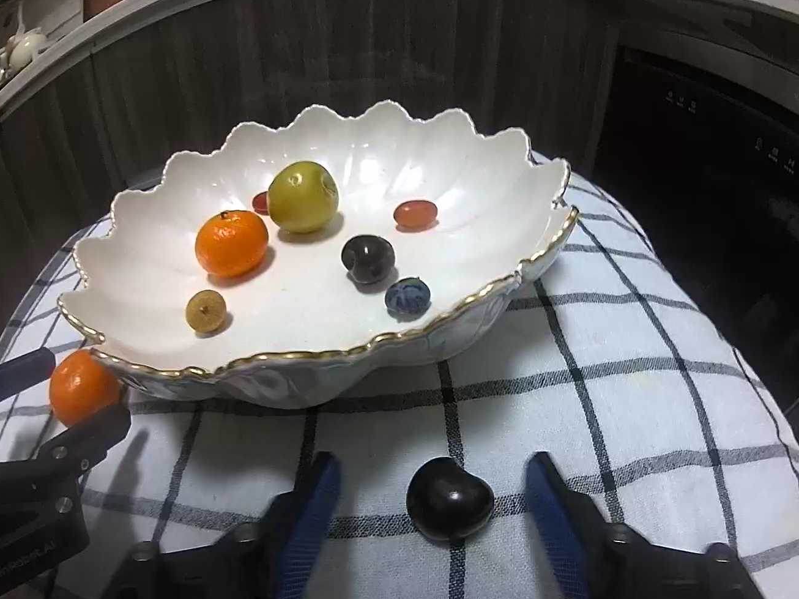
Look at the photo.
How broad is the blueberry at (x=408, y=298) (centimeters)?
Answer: 2.2 centimeters
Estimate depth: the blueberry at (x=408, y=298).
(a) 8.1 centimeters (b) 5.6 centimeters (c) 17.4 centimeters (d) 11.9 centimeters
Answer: (c)
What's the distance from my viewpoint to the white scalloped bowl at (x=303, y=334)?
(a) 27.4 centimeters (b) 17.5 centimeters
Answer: (b)
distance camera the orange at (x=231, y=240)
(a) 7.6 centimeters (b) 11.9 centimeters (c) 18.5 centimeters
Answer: (c)
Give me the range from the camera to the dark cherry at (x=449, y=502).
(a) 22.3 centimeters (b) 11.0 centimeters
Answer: (b)
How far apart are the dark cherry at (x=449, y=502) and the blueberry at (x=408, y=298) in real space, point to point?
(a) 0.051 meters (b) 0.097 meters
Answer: (b)
